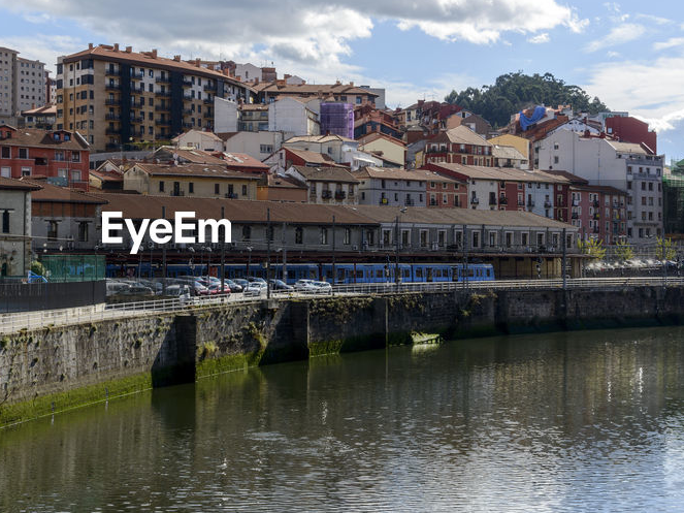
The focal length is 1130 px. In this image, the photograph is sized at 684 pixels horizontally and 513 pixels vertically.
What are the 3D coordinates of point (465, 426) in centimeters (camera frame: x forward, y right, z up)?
(4969, 534, -738)

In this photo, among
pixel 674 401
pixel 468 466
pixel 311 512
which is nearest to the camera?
pixel 311 512

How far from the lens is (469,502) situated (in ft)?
116

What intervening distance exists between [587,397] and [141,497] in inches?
1240

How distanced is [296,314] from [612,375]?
20107mm

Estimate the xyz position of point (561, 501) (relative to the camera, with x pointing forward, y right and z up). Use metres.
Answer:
(35.98, 6.82, -7.62)

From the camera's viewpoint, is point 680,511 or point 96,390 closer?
point 680,511

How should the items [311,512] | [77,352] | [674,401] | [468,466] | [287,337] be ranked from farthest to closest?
[287,337], [674,401], [77,352], [468,466], [311,512]

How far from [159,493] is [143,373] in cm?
2196

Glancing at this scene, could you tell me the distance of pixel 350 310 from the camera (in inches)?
3150

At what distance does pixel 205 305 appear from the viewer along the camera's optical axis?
2626 inches

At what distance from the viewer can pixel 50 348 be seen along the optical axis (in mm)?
47465

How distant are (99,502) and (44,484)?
2.58m

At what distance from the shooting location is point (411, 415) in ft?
172

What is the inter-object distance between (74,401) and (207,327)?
48.3 feet

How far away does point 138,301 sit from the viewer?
208 feet

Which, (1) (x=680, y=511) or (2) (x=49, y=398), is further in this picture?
(2) (x=49, y=398)

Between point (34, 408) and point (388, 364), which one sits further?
point (388, 364)

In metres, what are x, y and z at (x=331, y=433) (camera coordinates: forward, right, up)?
(47.21, -0.45, -7.32)

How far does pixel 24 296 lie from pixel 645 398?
32.1 meters

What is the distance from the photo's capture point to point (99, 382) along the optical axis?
5216 cm

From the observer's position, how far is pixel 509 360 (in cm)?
7817

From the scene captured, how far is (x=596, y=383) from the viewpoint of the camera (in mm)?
66620
